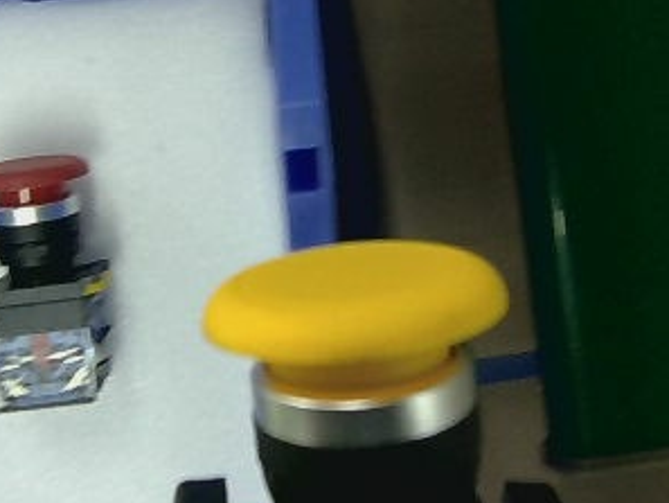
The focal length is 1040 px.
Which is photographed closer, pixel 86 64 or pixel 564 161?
pixel 564 161

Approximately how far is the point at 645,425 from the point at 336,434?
0.215m

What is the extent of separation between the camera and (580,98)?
0.311 meters

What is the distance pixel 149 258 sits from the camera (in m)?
0.363

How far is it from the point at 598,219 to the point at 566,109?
0.035 meters

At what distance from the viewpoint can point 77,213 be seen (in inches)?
13.39

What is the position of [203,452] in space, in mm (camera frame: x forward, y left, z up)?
(376, 46, -71)

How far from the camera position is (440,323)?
143 millimetres

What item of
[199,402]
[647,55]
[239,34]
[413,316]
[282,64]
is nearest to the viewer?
[413,316]

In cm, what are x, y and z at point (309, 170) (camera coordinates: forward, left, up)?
(24.5, 0.6, 1.9)

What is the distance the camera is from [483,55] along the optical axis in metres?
0.376

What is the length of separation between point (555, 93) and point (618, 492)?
0.173 m

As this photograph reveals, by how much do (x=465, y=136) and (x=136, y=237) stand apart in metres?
0.124

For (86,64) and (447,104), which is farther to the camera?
(447,104)

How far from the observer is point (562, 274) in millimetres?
321

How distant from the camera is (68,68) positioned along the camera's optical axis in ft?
1.149

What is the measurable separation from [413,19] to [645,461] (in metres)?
0.167

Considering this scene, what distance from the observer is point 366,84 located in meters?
0.377

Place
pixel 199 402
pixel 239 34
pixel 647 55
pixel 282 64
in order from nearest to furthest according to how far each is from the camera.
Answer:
pixel 282 64 < pixel 647 55 < pixel 239 34 < pixel 199 402

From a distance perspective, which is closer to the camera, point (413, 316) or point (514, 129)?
point (413, 316)

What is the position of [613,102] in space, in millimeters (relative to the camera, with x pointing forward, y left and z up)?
(311, -83, 44)

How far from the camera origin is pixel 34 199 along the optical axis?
0.330 meters

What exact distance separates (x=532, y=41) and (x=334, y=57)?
0.090 metres
